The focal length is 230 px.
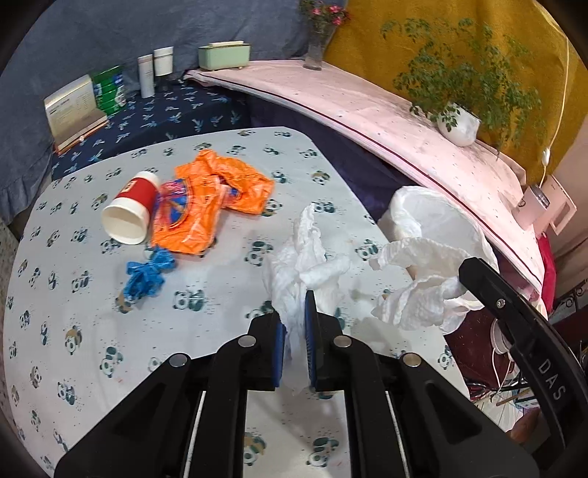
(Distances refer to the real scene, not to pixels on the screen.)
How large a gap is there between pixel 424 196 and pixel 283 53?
111.5 centimetres

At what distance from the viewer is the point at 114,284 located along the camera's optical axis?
0.659 feet

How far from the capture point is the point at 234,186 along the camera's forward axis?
30.8cm

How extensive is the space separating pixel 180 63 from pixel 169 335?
1.026 m

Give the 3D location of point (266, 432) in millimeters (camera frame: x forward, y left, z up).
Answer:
(146, 26, -173)

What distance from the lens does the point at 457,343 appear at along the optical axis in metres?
0.488

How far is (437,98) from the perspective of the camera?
0.520 meters

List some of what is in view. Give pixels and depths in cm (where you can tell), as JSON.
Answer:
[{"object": "crumpled tissue", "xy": [304, 265]}, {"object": "orange wrapper", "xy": [209, 205], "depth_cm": 23.4}, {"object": "counter", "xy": [92, 313]}]

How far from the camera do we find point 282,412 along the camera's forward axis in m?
0.161

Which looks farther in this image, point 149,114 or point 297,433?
point 149,114

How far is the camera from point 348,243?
11.36 inches

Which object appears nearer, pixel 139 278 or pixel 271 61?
pixel 139 278

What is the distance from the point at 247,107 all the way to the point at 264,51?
486 mm

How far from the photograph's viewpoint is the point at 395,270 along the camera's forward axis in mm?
272

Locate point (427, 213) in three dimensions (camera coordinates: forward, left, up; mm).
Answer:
(420, -281, 55)

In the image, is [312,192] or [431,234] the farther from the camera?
[431,234]

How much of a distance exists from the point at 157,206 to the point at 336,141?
0.554 meters

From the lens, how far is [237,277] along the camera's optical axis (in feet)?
0.780
